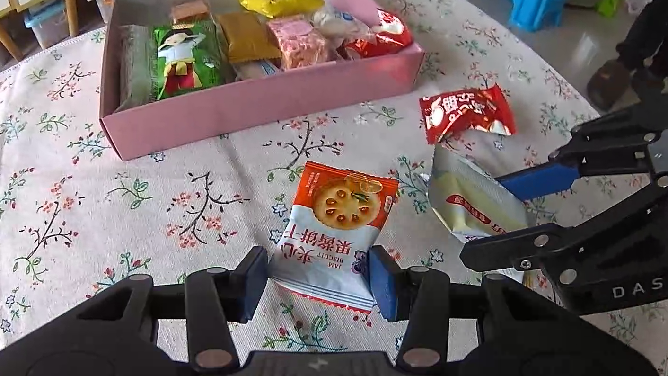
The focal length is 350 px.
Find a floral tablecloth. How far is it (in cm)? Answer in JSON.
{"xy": [83, 207], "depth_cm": 20.4}
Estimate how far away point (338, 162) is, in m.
0.247
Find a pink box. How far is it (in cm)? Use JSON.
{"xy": [263, 102], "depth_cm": 24.4}
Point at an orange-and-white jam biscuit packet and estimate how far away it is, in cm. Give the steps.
Location: (334, 230)
Endpoints: (318, 299), (347, 169)
Span in pixels = sqrt((347 - 318)**2 + (299 - 169)**2) = 133 px
Real span ~ 6.1 cm
Distance from the camera = focal length * real span / span in pixels = 350 * 6.1 / 133 = 16.1 cm
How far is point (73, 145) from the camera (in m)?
0.233
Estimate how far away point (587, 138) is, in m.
0.155
